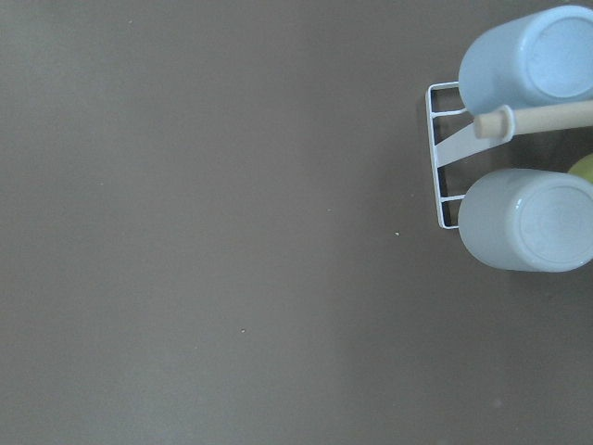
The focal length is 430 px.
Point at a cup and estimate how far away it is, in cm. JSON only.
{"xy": [525, 220], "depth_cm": 24.8}
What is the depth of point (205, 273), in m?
0.433
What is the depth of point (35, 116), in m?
0.445
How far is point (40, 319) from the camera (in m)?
0.454
